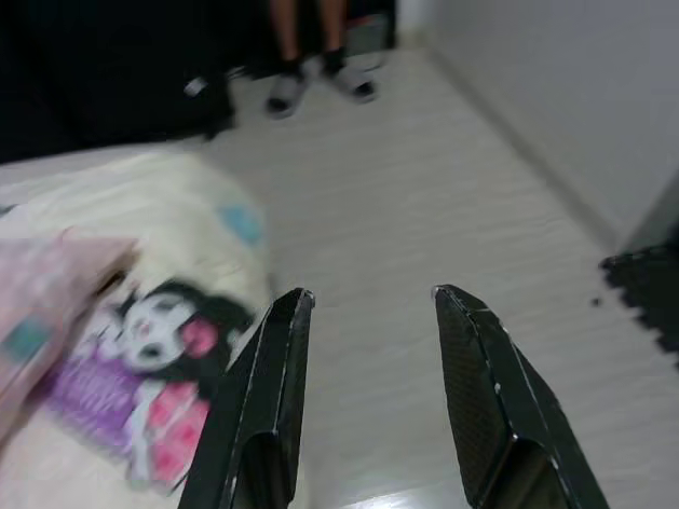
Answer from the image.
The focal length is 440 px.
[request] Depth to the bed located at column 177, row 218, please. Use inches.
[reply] 23.2 inches.
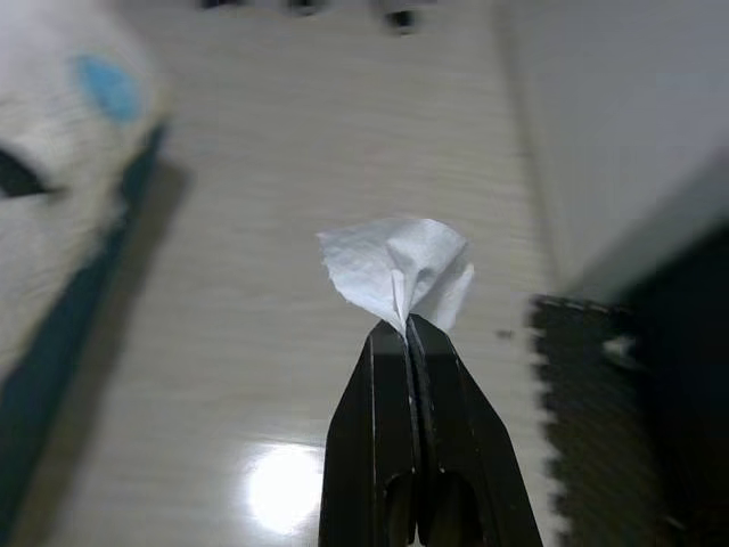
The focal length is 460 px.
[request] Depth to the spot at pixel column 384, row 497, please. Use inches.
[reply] 2.5 inches.
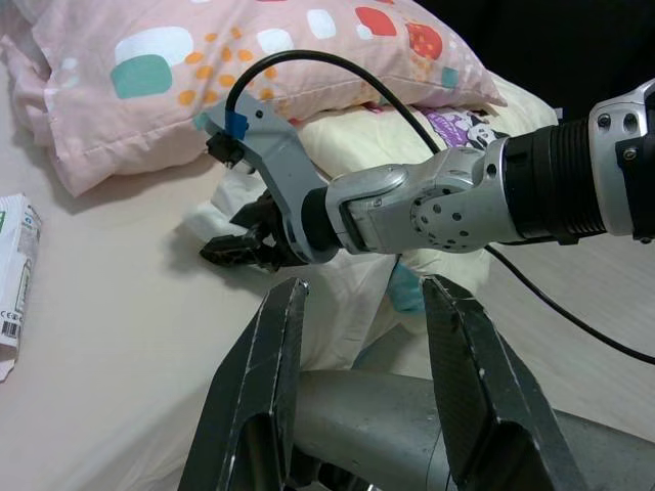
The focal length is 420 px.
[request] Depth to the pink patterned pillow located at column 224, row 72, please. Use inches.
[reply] 15.1 inches.
